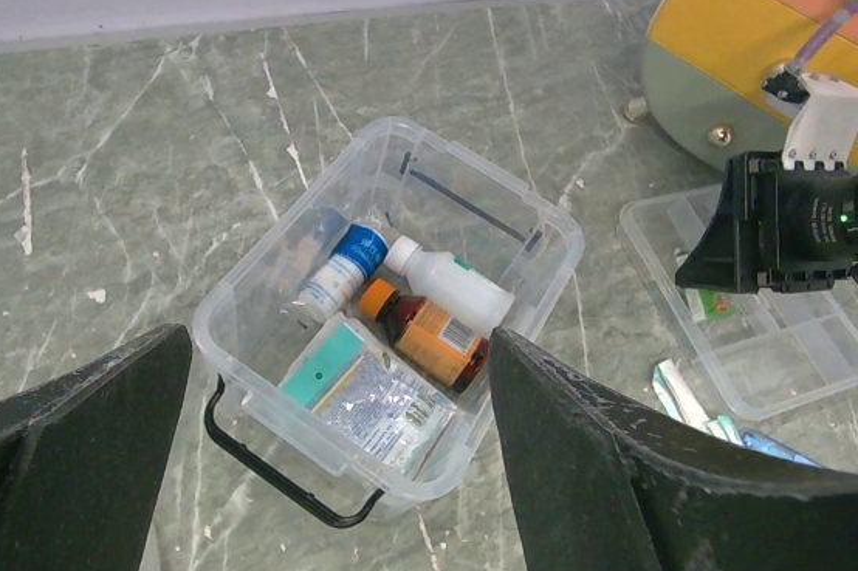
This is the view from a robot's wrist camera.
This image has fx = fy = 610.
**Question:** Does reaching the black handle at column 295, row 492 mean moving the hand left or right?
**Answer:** Left, that's it.

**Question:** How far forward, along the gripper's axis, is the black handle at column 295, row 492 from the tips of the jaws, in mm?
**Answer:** Still 39 millimetres.

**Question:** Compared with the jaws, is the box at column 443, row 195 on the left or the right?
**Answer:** Hmm, right.

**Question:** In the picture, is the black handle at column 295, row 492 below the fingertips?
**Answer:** Yes.

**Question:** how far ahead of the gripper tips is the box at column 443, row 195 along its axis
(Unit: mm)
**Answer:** It's 254 millimetres.

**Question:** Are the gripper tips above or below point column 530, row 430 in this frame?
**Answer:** The gripper tips appear above point column 530, row 430 in the frame.

